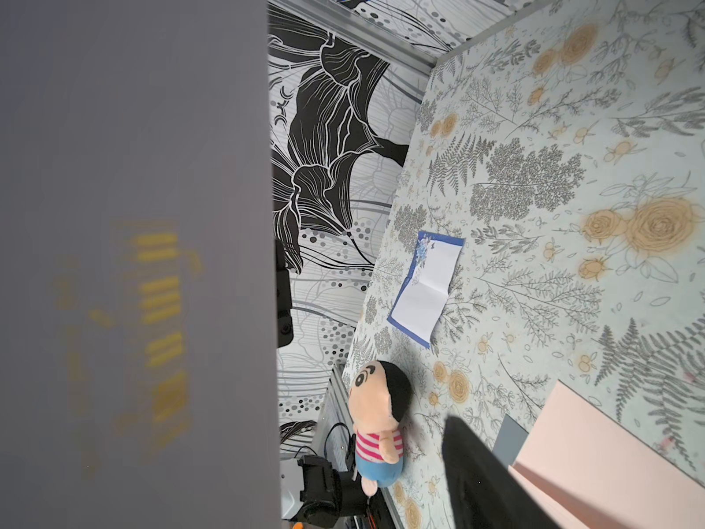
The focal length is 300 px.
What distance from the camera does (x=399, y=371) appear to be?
0.494 meters

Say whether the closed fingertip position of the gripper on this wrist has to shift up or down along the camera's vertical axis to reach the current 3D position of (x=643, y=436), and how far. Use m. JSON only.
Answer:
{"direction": "down", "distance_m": 0.071}

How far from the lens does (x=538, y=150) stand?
359 millimetres

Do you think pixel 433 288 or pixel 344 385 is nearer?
pixel 433 288

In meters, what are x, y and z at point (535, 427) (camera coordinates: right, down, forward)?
(0.183, 0.153, 0.302)

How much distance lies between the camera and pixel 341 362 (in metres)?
0.842

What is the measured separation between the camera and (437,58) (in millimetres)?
637

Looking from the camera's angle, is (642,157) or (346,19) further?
(346,19)

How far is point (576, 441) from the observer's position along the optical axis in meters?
0.269

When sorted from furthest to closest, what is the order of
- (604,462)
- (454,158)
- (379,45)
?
(379,45) > (454,158) > (604,462)

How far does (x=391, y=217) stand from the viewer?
672 mm

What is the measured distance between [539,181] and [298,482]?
52.6cm

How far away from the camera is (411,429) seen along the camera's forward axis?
48.1cm

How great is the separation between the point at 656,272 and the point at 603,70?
0.201 metres

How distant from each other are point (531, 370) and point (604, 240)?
0.138 metres

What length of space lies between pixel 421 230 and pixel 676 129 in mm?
340

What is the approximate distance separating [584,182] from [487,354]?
0.205 m

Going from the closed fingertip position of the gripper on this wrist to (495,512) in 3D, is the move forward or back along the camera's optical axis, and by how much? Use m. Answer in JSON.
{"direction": "back", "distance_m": 0.031}

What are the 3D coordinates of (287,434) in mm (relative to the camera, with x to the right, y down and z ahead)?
(-192, 467, 867)

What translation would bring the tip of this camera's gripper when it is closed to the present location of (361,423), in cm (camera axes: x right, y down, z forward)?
(1.6, 18.5, 37.5)

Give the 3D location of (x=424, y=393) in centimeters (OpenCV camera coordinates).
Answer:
(11.2, 18.9, 47.0)

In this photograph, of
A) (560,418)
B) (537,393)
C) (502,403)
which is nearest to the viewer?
(560,418)

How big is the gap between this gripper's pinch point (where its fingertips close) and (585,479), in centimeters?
28.3

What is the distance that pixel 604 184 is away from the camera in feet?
0.940

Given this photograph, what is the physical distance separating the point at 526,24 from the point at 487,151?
16.0 cm

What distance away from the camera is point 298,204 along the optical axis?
0.684m

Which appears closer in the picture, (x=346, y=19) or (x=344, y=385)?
(x=346, y=19)
